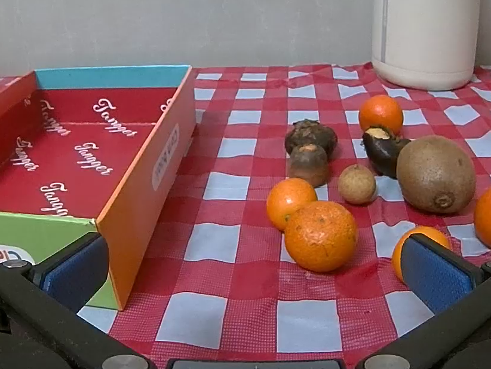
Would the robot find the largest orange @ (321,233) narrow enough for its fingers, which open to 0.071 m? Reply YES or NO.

YES

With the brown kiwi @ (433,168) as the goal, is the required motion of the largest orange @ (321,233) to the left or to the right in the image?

right

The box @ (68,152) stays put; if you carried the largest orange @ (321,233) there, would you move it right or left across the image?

left

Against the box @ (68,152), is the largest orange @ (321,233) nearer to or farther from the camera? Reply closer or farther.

closer

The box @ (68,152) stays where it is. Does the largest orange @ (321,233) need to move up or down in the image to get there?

up

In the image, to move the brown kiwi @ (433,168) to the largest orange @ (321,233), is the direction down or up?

down

